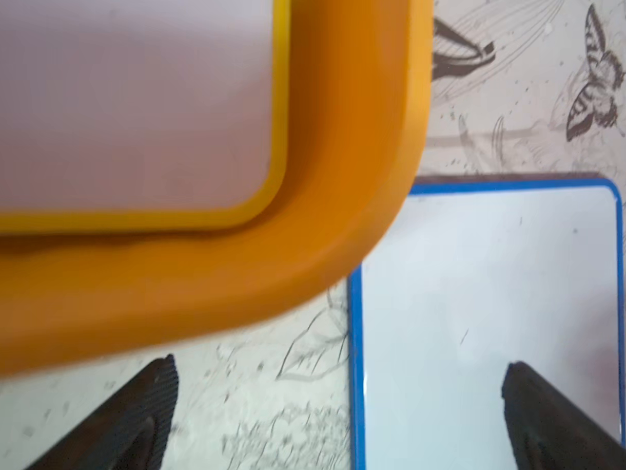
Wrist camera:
Pushing the blue-framed whiteboard at (489, 283) rightward: does that bring it nearer the image centre? No.
Which way, right or left, should the robot turn its wrist to bring the blue-framed whiteboard at (489, 283) to the middle of the picture? Right.
